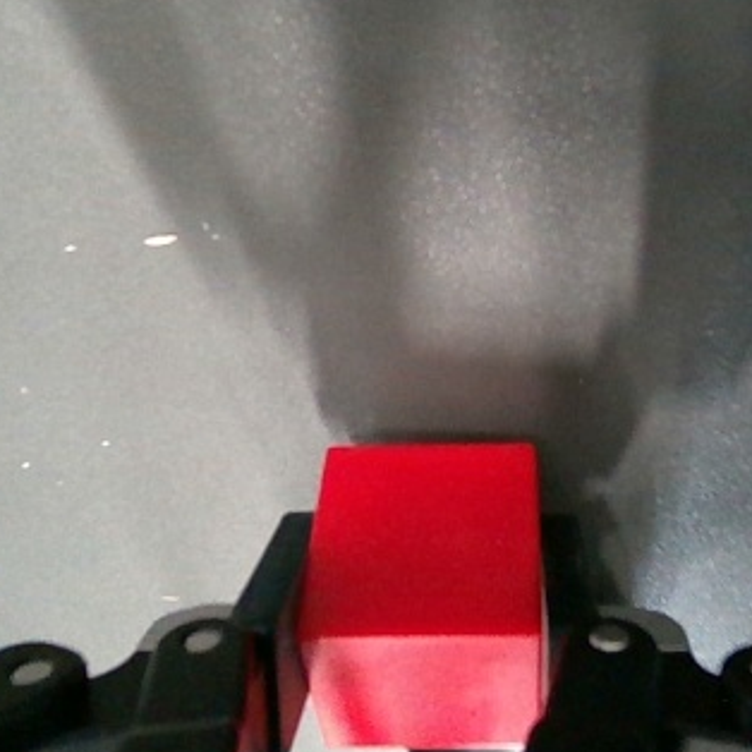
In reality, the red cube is thirty-four millimetres wide.
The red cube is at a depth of one hundred thirty millimetres.
